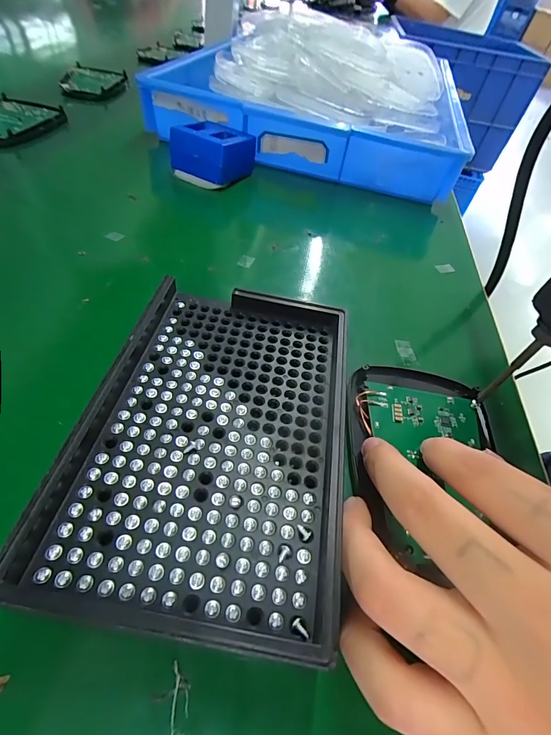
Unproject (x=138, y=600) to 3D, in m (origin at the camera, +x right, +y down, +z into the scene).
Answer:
(-0.037, 0.064, 0.100)

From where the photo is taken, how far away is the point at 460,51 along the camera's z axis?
4.173 feet

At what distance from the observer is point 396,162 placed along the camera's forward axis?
30.3cm

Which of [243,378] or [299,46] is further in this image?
[299,46]

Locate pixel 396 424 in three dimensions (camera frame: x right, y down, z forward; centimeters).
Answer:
(5.3, 2.5, 15.9)

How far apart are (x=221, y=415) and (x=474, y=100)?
1.706 meters

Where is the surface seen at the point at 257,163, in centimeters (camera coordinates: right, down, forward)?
(-1.7, -18.8, 33.6)

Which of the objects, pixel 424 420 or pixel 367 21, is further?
pixel 367 21

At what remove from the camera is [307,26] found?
0.439 meters

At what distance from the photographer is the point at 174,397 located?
144 mm

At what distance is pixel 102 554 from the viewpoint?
0.106m

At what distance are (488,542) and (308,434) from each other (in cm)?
6.6

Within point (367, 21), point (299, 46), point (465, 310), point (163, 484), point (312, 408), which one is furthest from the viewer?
point (367, 21)

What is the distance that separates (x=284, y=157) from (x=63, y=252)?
23.5 centimetres

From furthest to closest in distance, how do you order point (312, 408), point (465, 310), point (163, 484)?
point (465, 310) > point (312, 408) > point (163, 484)

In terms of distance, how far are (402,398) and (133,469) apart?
117 mm

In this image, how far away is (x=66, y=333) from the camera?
38.5 cm

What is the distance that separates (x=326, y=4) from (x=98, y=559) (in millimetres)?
1730

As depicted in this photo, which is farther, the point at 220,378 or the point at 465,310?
the point at 465,310

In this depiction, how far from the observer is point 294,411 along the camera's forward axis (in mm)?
147

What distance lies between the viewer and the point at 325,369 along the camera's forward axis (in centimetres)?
16.3

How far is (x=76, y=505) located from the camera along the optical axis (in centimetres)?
11.4

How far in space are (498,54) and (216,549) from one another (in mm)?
1800
